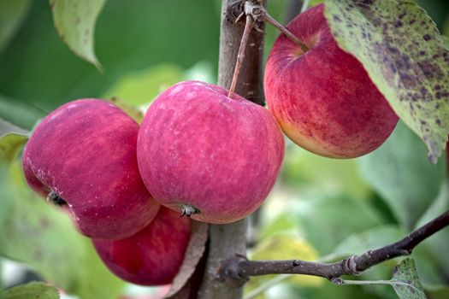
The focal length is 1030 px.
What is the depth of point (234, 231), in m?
0.486
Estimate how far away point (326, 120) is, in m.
0.430
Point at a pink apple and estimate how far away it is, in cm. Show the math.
Location: (324, 93)
Opposite edges: (283, 35), (365, 153)
Span in pixels = √((365 - 283)² + (153 - 35)²) = 144 px
Real span ≈ 6.0 cm
Distance = focal length × real span / span in pixels = 1030 × 6.0 / 144 = 42.9 cm
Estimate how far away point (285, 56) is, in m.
0.442
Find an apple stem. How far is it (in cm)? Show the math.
Location: (240, 54)
Opposite edges: (230, 97), (250, 15)
Span in pixels = √((250 - 230)² + (97 - 15)²) = 84 px
Real span ≈ 3.5 cm
Distance = focal length × real span / span in pixels = 1030 × 3.5 / 84 = 42.9 cm
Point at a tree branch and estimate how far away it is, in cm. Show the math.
Location: (336, 267)
Opposite edges: (221, 274), (447, 225)
Span in pixels = √((447 - 221)² + (274 - 225)²) = 231 px
Real span ≈ 9.3 cm
Distance = focal length × real span / span in pixels = 1030 × 9.3 / 231 = 41.5 cm
